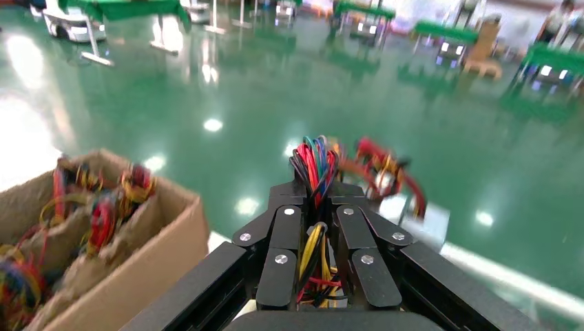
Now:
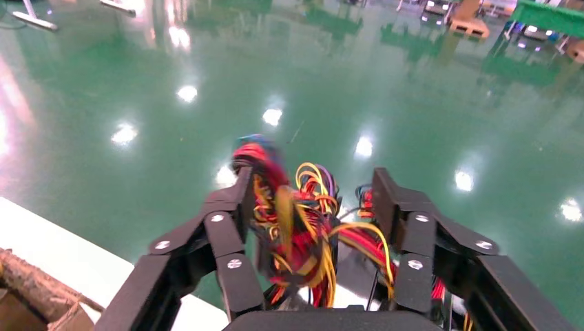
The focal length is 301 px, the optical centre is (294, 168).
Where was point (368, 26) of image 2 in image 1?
[386, 67]
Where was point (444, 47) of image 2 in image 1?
[459, 87]
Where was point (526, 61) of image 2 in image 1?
[541, 101]
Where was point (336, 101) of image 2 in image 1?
[356, 130]
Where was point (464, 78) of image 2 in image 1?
[478, 113]
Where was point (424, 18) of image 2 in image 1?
[439, 60]
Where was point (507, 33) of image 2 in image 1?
[521, 73]
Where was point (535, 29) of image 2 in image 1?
[549, 70]
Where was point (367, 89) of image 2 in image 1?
[385, 121]
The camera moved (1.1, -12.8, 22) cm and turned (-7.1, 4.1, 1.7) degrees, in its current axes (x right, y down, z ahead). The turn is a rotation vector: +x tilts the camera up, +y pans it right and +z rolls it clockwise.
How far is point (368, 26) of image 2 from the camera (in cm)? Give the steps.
Same point in image 1: (386, 67)
Lens distortion: small
With the camera's turn undone = (386, 67) rotated by (7.1, -4.1, -1.7) degrees = (363, 23)
Parallax in x = 363 − 368 = -5 px, too small to triangulate
Depth by eye ≈ 338.3 cm
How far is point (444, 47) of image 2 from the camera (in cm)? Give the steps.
Same point in image 1: (459, 87)
Lens distortion: small
With the camera's turn undone = (459, 87) rotated by (7.1, -4.1, -1.7) degrees = (435, 45)
Parallax in x = 435 − 444 = -9 px, too small to triangulate
Depth by eye ≈ 315.6 cm
